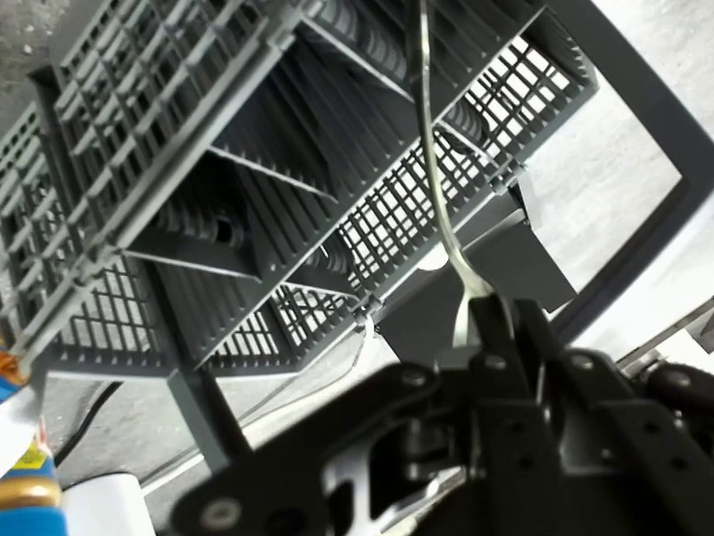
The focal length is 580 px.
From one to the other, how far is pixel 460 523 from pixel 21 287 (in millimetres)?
187

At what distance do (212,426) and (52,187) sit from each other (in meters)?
0.108

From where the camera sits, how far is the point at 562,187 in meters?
0.595

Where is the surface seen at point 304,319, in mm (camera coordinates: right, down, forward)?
(-28, 28, 315)

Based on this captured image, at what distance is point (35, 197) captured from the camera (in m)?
0.222

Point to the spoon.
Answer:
(431, 172)

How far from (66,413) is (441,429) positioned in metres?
0.427

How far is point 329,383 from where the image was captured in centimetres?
63.1

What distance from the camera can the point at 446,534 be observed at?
0.270 ft

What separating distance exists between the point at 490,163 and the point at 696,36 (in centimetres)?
38.2

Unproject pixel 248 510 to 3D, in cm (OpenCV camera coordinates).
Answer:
(-1.6, 3.5, 8.6)

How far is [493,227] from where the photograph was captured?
1.944 feet

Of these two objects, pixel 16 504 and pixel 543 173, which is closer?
pixel 16 504

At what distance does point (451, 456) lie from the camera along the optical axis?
0.124 metres

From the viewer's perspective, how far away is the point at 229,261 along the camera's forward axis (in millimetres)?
237

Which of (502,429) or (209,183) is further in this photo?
(209,183)

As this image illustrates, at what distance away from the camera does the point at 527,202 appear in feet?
1.895

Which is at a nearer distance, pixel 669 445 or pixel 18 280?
pixel 669 445
